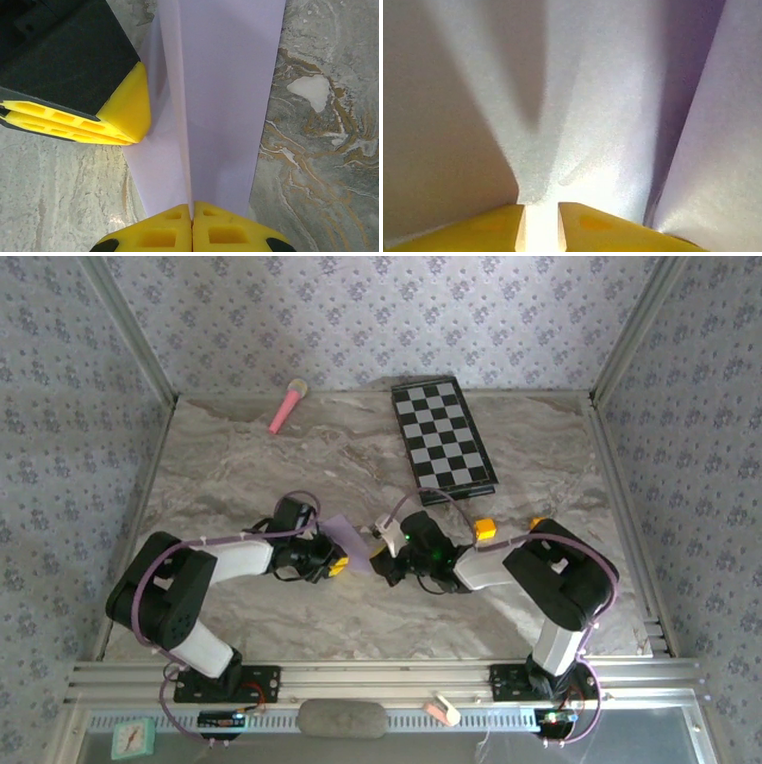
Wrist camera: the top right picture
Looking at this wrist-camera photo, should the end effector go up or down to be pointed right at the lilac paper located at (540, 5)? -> up
